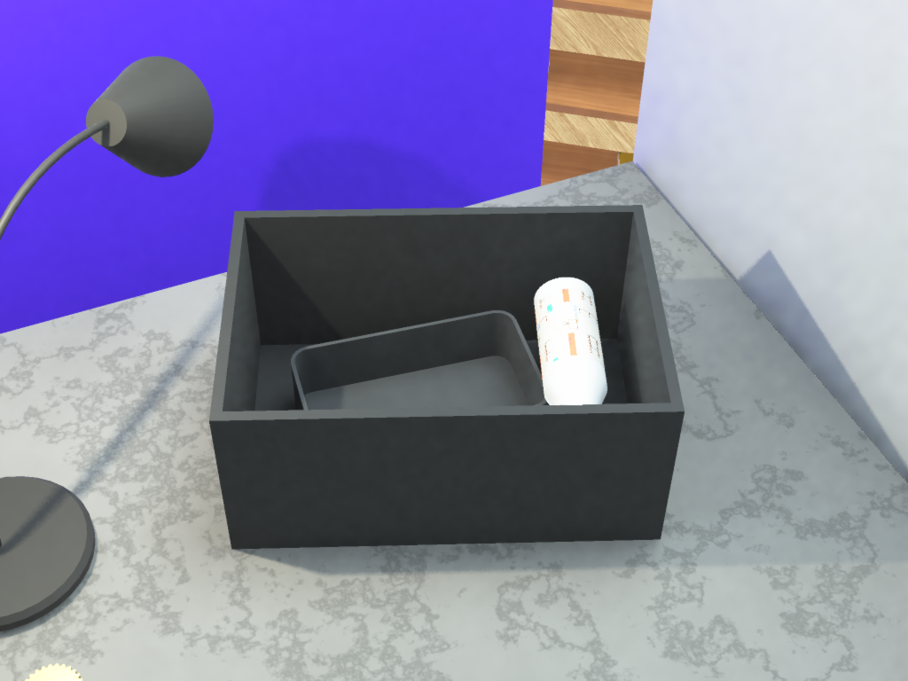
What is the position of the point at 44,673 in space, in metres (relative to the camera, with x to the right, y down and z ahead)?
(-0.330, 0.269, 1.112)

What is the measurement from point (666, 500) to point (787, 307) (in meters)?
0.314

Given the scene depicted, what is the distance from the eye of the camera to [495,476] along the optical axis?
1155 millimetres

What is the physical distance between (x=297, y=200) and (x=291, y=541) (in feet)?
2.171

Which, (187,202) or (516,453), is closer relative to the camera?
(516,453)

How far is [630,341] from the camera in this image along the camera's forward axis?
1.311 meters

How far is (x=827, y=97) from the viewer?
4.050ft

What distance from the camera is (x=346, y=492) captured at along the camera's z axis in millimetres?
1164

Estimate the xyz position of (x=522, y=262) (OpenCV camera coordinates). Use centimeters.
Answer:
(6.6, -7.4, 132.3)

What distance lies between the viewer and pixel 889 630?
1.160m

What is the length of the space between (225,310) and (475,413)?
243 mm

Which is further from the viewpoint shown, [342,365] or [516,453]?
[342,365]

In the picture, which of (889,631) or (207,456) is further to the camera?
(207,456)

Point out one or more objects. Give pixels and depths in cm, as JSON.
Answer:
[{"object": "bottle", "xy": [569, 343], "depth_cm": 124.0}]

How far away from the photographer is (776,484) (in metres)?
1.271

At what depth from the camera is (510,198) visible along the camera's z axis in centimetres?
156.3

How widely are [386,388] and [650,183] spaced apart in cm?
44.1

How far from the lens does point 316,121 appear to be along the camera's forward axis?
1.693 metres
